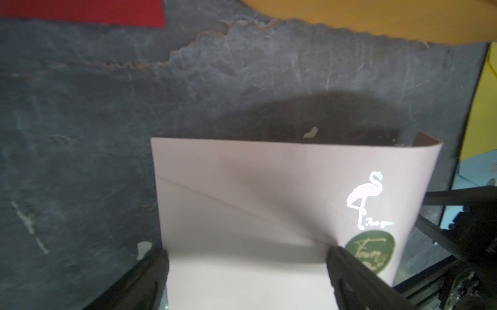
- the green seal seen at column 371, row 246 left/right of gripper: right
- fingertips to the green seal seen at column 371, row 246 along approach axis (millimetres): 11
